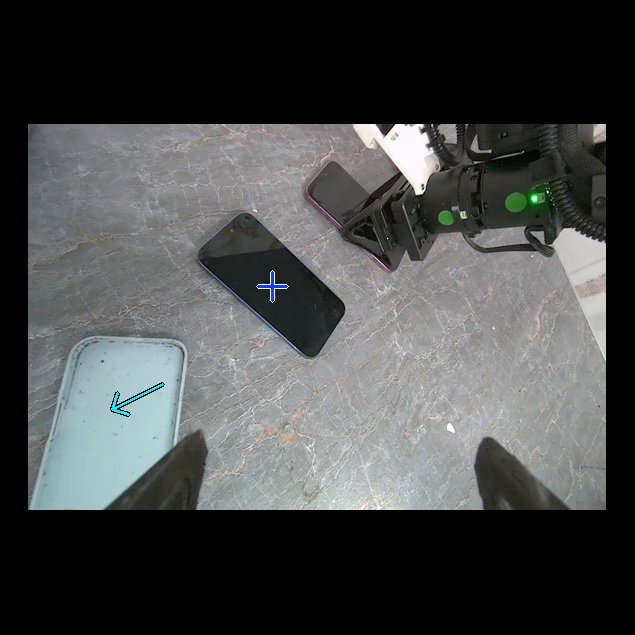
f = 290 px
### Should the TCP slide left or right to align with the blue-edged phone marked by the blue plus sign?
Left

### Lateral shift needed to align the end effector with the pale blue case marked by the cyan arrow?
Left by 16.5 centimetres

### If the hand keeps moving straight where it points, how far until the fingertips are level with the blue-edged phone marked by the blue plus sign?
19.4 centimetres

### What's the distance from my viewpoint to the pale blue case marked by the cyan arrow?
20.8 centimetres

